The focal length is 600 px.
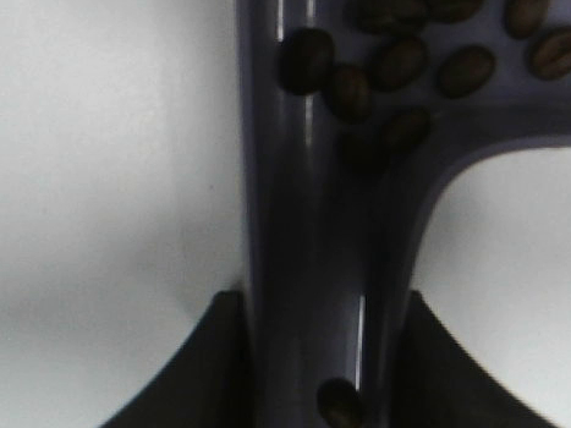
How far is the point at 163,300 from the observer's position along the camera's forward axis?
4.81 inches

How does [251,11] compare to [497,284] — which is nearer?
[251,11]

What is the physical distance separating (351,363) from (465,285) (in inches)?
1.14

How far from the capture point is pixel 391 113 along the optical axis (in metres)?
0.113

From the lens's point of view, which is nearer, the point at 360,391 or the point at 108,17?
the point at 108,17

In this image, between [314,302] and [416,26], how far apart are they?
5.8cm

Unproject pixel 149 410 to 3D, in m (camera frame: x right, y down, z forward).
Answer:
(-0.017, 0.025, 0.080)

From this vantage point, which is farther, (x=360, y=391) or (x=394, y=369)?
(x=360, y=391)

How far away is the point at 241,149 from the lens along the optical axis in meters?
0.112

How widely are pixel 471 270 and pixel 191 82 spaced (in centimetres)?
6.8

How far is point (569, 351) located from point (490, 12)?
3.02 inches

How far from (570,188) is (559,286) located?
2.2 centimetres

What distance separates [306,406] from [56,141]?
0.241ft

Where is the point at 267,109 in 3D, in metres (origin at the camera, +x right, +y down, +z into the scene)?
(-0.003, -0.019, 0.110)

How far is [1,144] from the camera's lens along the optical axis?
108 millimetres

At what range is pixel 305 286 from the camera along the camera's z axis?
12.3 centimetres

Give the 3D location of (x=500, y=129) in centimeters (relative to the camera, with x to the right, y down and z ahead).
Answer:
(4.0, -1.6, 11.1)

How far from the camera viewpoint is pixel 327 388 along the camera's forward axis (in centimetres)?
12.9

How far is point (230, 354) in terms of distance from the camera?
95 mm

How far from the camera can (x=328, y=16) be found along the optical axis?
0.105 m

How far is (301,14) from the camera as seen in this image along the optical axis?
10.5 centimetres
